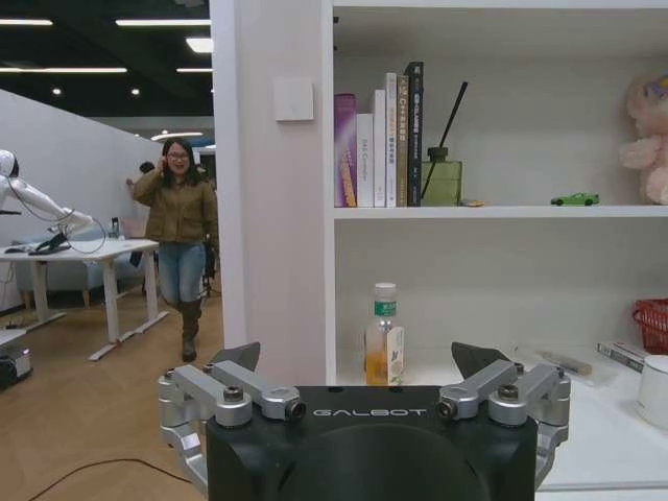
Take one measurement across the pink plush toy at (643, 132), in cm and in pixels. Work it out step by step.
True size ~ 26.4 cm
Endpoints: (643, 77), (643, 198)
Size in the image = 198 - 77 = 121 px
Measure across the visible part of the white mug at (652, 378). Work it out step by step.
True size ~ 10.7 cm
Endpoints: (652, 355), (652, 423)
Size in the image = 423 - 355 = 68 px
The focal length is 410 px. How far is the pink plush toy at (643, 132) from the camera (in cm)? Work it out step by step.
Depth = focal length * true size / size in the image = 410 * 26.4 / 121 = 89.5 cm
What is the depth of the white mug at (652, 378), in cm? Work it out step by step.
Depth = focal length * true size / size in the image = 410 * 10.7 / 68 = 64.5 cm
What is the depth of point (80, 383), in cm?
250.2
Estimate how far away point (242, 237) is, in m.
0.95
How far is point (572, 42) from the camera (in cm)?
81.0
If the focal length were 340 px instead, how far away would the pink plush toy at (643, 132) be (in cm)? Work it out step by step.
Depth = focal length * true size / size in the image = 340 * 26.4 / 121 = 74.2 cm
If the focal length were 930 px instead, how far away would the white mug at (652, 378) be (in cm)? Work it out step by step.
Depth = focal length * true size / size in the image = 930 * 10.7 / 68 = 146.3 cm
